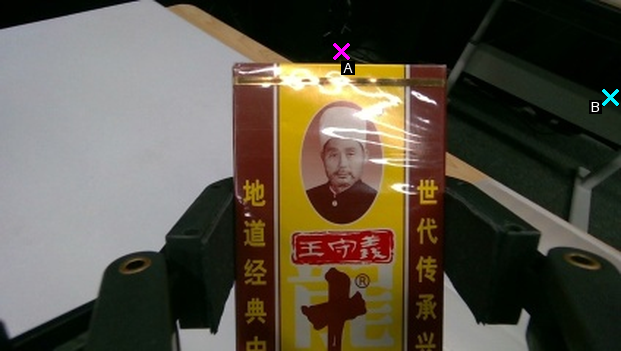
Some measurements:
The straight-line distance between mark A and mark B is 1232 mm.
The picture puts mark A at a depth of 1825 mm.
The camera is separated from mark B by 1291 mm.
